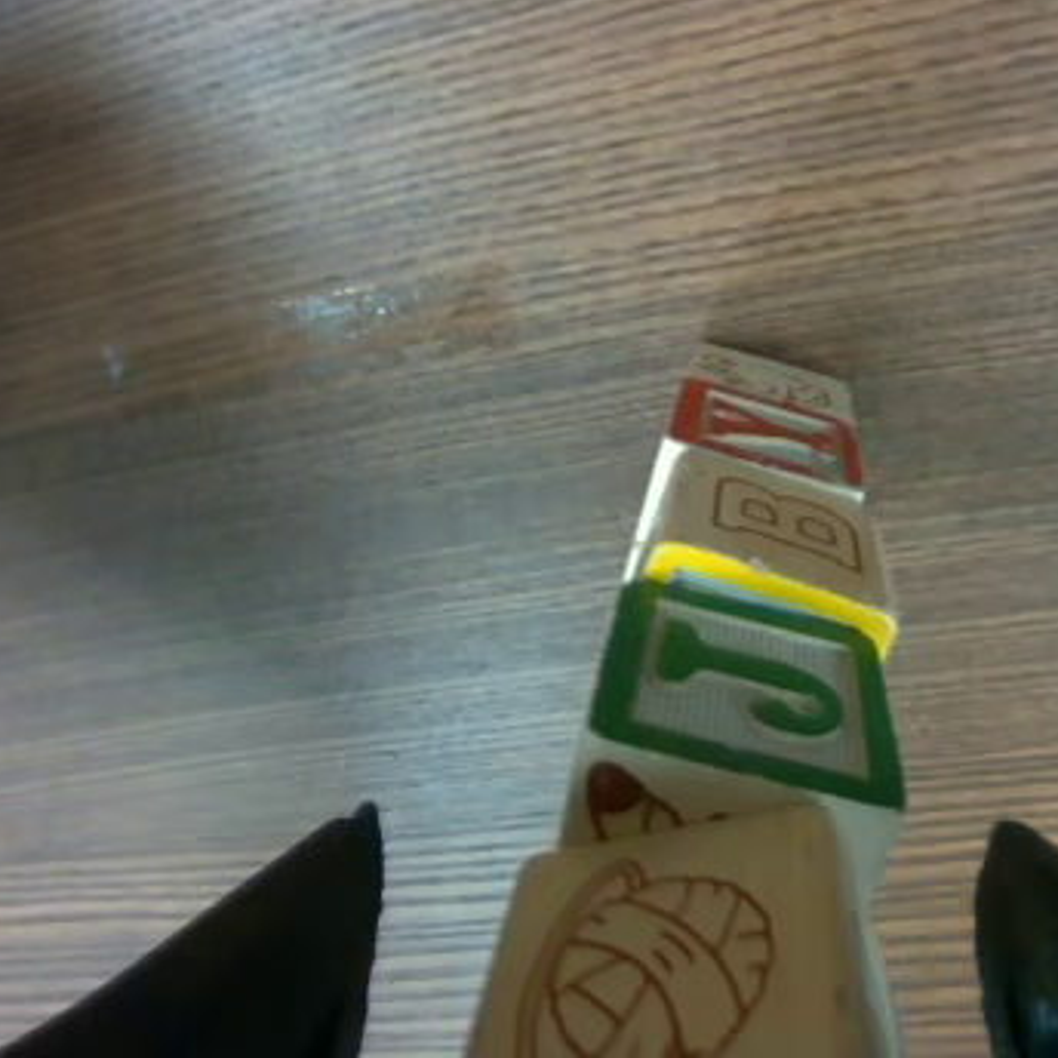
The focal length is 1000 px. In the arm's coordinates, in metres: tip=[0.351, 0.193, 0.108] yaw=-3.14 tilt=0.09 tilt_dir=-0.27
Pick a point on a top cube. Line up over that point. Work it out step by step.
Top cube: at (690, 893)
Going straight down, the gripper lands at: (732, 445)
Offset right in the image ≈ 0.003 m
Offset up in the image ≈ 0.018 m, after correcting for the viewing angle (in raw pixels, the point is below the landing spot)
Image right, in the arm's axes = (cos(yaw), sin(yaw)) = (cos(-3.14), sin(-3.14)) = (-1.000, -0.002)
Image up, in the arm's axes = (-sin(yaw), cos(yaw)) = (0.002, -1.000)
Move = offset right · image right + offset up · image up = 0.003 · (-1.000, -0.002) + 0.018 · (0.002, -1.000) = (-0.003, -0.018) m
New position = tip + move = (0.351, 0.193) + (-0.003, -0.018) = (0.348, 0.175) m
Distance to move = √((-0.003)² + (-0.018)²) = 0.018 m
Lined up to begin with (within 0.02 m)? 0.018 < 0.02, so yes
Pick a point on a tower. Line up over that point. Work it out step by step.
Tower: at (764, 521)
Going straight down, the gripper lands at: (732, 445)
Offset right in the image ≈ 0.007 m
Offset up in the image ≈ 0.019 m, after correcting for the viewing angle (in raw pixels, the point is below the landing spot)
Image right, in the arm's axes = (cos(yaw), sin(yaw)) = (cos(-3.14), sin(-3.14)) = (-1.000, -0.002)
Image up, in the arm's axes = (-sin(yaw), cos(yaw)) = (0.002, -1.000)
Move = offset right · image right + offset up · image up = 0.007 · (-1.000, -0.002) + 0.019 · (0.002, -1.000) = (-0.007, -0.019) m
New position = tip + move = (0.351, 0.193) + (-0.007, -0.019) = (0.344, 0.174) m
Distance to move = √((-0.007)² + (-0.019)²) = 0.02025 m
Lined up to begin with (within 0.02 m)? 0.02025 ≥ 0.02, so no
